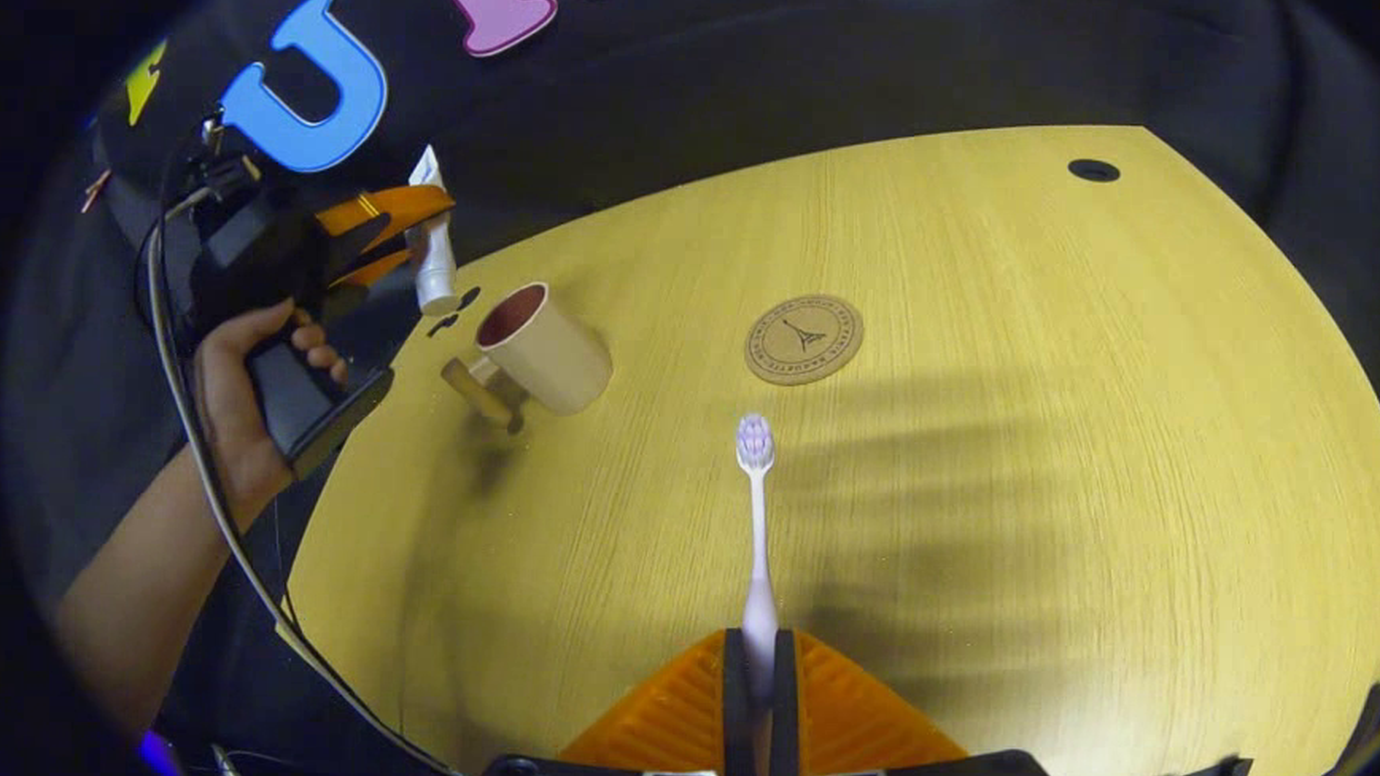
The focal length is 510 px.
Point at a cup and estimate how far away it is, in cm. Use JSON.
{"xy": [541, 345], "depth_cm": 36.6}
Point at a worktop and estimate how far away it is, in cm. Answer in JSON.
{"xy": [1070, 468], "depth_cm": 23.8}
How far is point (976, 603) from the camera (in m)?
0.220
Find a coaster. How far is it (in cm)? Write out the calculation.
Pixel: (803, 339)
Opposite edges: (745, 360), (860, 321)
Span in pixels = sqrt((860 - 745)**2 + (360 - 321)**2) = 121 px
Real span ~ 9.1 cm
Distance = focal length * real span / span in pixels = 510 * 9.1 / 121 = 38.4 cm
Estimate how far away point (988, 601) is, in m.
0.218
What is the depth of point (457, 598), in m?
0.350
